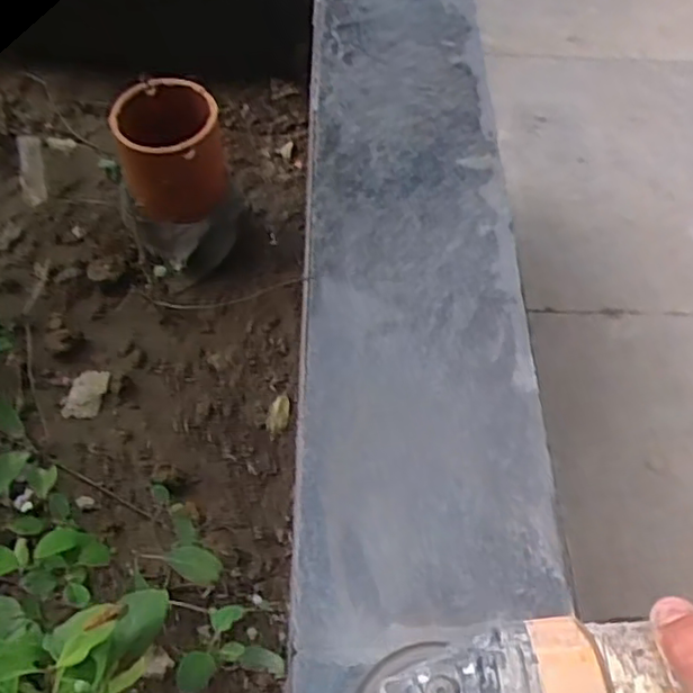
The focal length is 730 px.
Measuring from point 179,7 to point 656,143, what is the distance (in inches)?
33.35

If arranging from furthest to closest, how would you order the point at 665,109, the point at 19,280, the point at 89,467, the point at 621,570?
the point at 665,109
the point at 621,570
the point at 19,280
the point at 89,467

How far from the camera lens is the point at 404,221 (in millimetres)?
545

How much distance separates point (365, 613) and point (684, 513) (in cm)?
60.0

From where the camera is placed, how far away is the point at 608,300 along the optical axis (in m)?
1.031

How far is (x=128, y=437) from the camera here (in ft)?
1.795

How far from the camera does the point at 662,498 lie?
85.7 cm

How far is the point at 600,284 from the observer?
1.040 metres

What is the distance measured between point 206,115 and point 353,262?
6.70 inches

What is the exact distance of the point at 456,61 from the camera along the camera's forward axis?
26.00 inches

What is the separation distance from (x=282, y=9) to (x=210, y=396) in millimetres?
425

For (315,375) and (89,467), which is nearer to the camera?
(315,375)

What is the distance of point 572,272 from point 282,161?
1.666 ft

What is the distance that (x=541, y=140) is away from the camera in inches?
48.05

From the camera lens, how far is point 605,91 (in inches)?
50.34

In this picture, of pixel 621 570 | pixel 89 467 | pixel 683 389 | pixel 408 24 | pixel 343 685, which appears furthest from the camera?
pixel 683 389

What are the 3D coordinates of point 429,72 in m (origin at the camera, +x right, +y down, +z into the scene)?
(0.073, -0.243, 0.643)

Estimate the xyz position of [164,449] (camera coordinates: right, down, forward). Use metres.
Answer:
(-0.136, 0.077, 0.543)

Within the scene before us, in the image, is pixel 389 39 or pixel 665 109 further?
pixel 665 109

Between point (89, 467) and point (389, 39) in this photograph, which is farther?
point (389, 39)

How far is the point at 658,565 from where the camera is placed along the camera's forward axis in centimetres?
81.5

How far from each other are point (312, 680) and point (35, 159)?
566 millimetres

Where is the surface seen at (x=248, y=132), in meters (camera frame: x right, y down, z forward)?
(-0.103, -0.225, 0.761)
